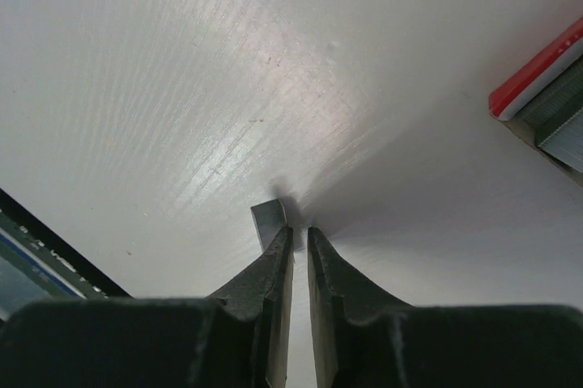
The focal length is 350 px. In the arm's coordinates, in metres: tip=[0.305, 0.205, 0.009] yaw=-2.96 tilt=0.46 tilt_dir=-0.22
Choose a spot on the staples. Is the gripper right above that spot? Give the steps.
Staples: pixel (269, 221)
Spot straight below the gripper: (303, 229)
Gap right in the image ≈ -0.015 m
Gap up in the image ≈ 0.000 m
Image right, in the arm's axes = (cos(yaw), sin(yaw)) = (cos(-2.96), sin(-2.96)) = (-0.984, -0.181)
Image up, in the arm's axes = (-sin(yaw), cos(yaw)) = (0.181, -0.984)
Move = gap right × image right + gap up × image up = -0.015 × (-0.984, -0.181) + 0.000 × (0.181, -0.984) = (0.015, 0.003) m
Target = tip + move = (0.305, 0.205) + (0.015, 0.003) = (0.320, 0.208) m
Length of the move = √(0.015² + 0.003²) = 0.015 m
Lined up (within 0.02 m)? 0.015 < 0.02, so yes
